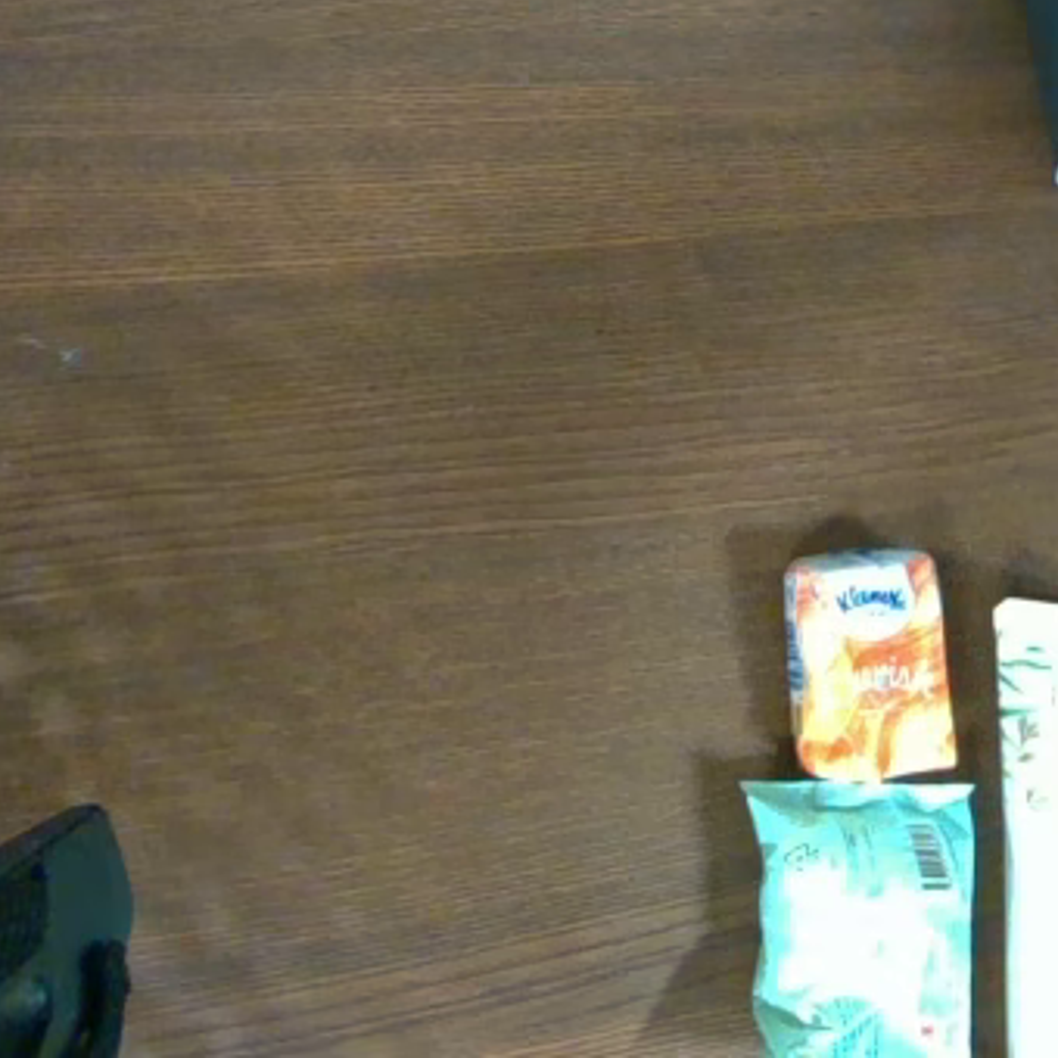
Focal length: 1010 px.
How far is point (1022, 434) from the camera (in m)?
0.398
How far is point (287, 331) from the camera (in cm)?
36.4
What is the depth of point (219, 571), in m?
0.352
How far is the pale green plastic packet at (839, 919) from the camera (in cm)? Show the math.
Physical size ≈ 7.0 cm
Endpoints: (763, 919), (969, 919)
Size in pixels = 969 − 763 = 206 px
Depth = focal length × physical size / size in pixels = 1010 × 7.0 / 206 = 34.3 cm
